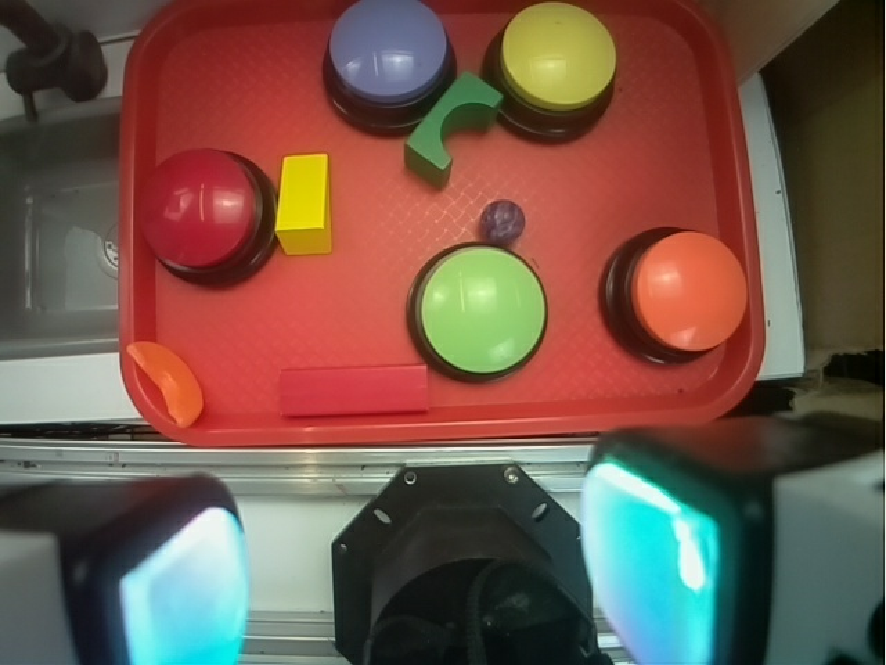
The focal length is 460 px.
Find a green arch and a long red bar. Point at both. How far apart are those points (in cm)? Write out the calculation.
Green arch: pixel (450, 126), depth ≈ 28.3 cm
Long red bar: pixel (353, 391), depth ≈ 27.6 cm
Difference across the image ≈ 17.5 cm
Depth difference = 28.3 - 27.6 = 0.7 cm
Straight-line distance = √(difference across the image² + depth difference²) = √(17.5² + 0.7²) = 17.5 cm
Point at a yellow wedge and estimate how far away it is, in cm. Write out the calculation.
Position in the image: (305, 202)
Opposite edges: (303, 155), (303, 255)
Apparent size = 255 - 155 = 100 px
Physical size ≈ 6.2 cm
Depth = focal length × physical size / apparent size = 460 × 6.2 / 100 = 28.5 cm
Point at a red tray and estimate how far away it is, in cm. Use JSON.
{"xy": [151, 166], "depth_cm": 29.3}
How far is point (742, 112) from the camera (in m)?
0.31
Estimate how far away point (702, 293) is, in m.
0.26
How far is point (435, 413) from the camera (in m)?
0.28
